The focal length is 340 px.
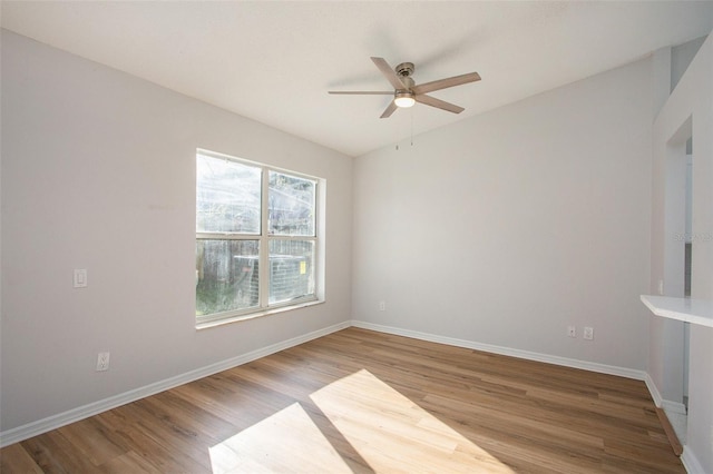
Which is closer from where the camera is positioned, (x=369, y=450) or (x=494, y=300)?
(x=369, y=450)

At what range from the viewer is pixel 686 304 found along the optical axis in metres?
1.63

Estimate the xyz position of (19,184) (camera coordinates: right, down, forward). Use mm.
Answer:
(-2200, -345, 2193)

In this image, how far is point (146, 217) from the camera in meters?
2.85

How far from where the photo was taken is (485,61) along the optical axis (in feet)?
10.2

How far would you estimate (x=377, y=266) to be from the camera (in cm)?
509

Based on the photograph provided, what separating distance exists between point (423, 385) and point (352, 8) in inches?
124

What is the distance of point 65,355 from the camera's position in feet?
7.84

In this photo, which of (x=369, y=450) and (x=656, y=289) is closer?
(x=369, y=450)

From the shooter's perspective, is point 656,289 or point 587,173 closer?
point 656,289

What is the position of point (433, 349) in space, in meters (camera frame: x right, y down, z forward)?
(0.97, 1.41, 4.20)

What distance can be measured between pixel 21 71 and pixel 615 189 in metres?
5.06

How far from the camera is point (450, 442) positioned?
2.25 meters

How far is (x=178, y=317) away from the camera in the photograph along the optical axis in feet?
10.1

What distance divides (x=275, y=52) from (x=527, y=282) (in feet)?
11.6

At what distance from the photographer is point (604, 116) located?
352cm

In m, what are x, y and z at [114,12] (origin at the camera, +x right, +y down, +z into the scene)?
(-1.49, -1.38, 2.07)

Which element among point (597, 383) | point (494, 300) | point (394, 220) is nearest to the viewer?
point (597, 383)

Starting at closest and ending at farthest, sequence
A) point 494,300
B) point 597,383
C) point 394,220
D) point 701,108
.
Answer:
point 701,108, point 597,383, point 494,300, point 394,220

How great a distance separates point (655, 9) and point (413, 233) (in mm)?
3124

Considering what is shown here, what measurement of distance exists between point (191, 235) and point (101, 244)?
0.72m

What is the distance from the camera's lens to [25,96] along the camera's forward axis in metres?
2.22

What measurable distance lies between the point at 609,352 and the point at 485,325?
1245mm
